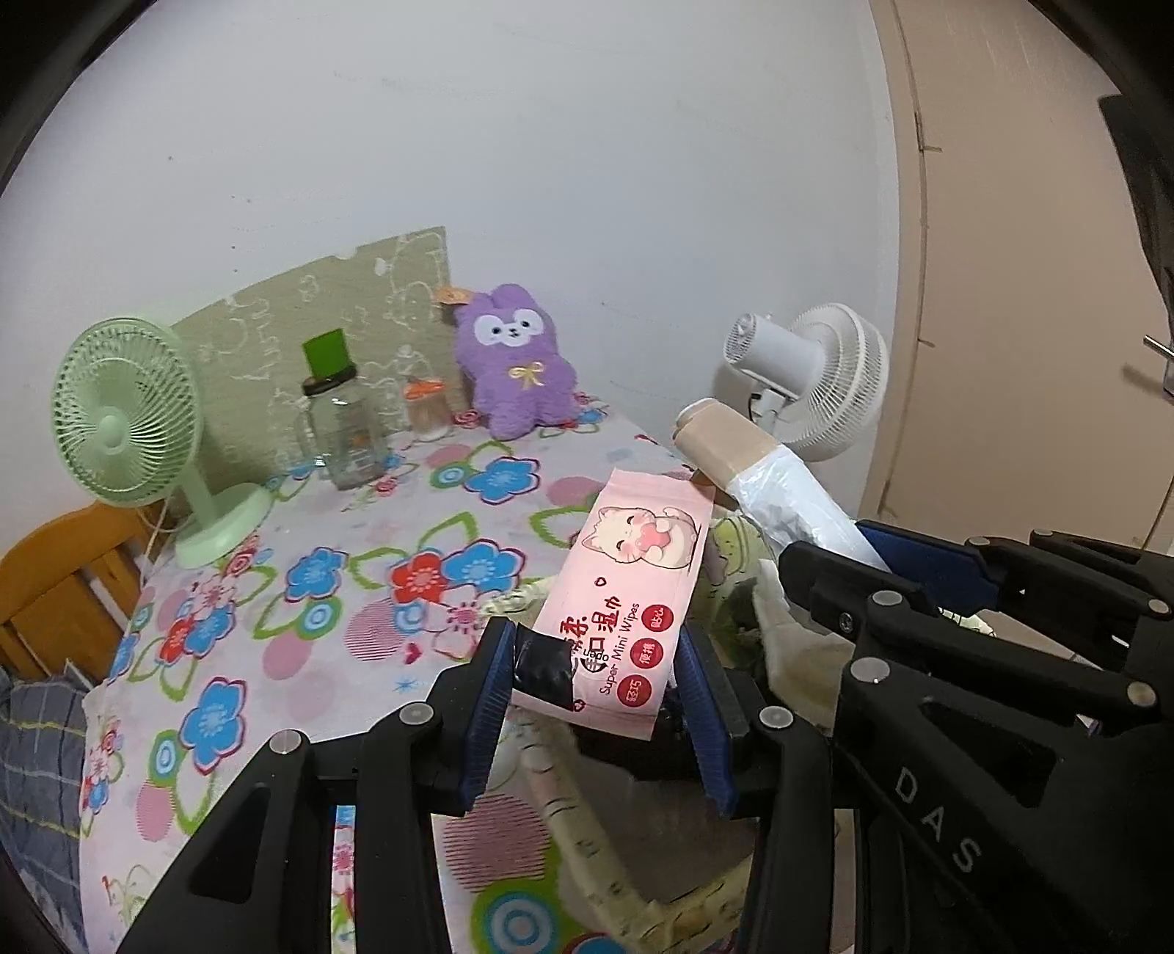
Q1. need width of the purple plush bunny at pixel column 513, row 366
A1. 0.124 meters

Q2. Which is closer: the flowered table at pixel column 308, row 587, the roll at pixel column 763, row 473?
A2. the roll

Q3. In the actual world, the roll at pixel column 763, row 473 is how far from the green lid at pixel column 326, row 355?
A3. 0.478 meters

